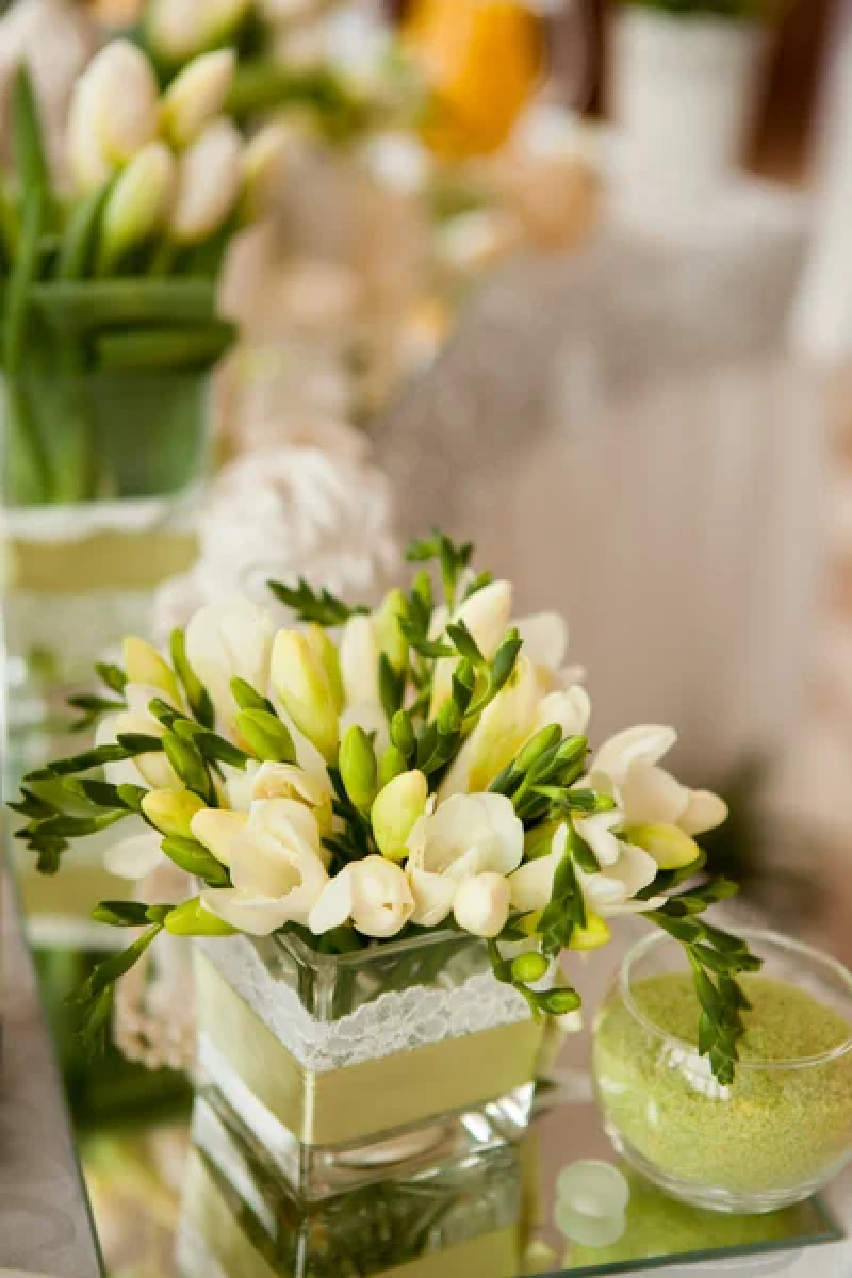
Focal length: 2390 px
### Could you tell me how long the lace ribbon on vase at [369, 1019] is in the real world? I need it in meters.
At its longest, the lace ribbon on vase at [369, 1019] measures roughly 0.094 metres.

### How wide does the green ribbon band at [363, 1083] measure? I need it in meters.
The green ribbon band at [363, 1083] is roughly 0.025 metres across.

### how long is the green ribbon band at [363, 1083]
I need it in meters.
Along its longest axis, the green ribbon band at [363, 1083] measures 0.099 metres.

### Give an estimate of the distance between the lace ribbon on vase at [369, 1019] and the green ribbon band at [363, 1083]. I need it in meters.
Measured point to point, the lace ribbon on vase at [369, 1019] and the green ribbon band at [363, 1083] are 0.025 metres apart.

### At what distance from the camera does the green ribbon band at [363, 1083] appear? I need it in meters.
The green ribbon band at [363, 1083] lies at roughly 0.717 metres from the camera.

